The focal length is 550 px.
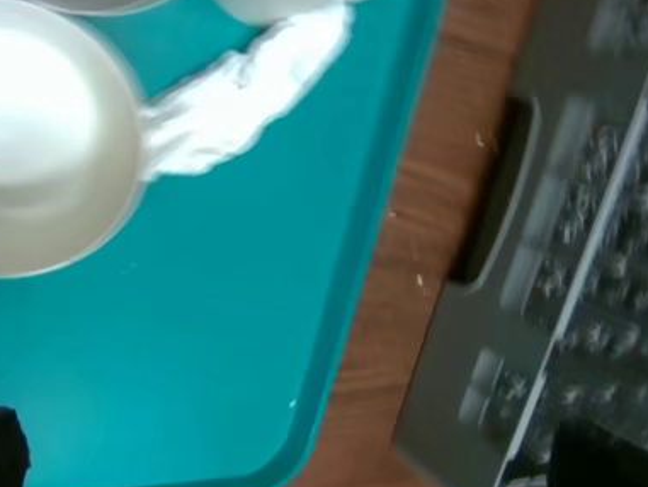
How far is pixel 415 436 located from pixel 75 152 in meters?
0.352

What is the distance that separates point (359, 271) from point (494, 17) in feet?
0.679

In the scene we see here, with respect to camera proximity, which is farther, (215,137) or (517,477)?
(517,477)

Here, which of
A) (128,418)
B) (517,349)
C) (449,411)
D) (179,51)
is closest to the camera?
(179,51)

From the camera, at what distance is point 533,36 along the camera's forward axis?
0.421m

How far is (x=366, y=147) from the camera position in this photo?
37.8cm

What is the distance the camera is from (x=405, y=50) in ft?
1.202

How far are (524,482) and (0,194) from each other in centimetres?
41.1

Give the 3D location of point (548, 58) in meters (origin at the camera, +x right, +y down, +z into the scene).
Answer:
(0.163, -0.134, 0.410)

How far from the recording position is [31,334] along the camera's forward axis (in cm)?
30.0

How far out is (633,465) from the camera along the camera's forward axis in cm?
7.7

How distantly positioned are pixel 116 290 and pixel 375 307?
0.198 m

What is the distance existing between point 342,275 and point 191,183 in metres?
0.130

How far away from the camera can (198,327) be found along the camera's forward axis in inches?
13.91

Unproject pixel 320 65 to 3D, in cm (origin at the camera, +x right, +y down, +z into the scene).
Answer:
(-0.3, -10.3, 31.9)

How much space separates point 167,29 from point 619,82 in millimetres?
288

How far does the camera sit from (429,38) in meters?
0.361

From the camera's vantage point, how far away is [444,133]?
41.4 cm

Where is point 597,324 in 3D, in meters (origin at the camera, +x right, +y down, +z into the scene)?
(0.250, 0.074, 0.520)

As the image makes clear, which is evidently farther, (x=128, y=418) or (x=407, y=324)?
(x=407, y=324)

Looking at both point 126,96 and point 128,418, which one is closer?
point 126,96

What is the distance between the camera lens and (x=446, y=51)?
1.284 feet

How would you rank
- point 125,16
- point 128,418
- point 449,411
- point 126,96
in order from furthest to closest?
point 449,411
point 128,418
point 125,16
point 126,96
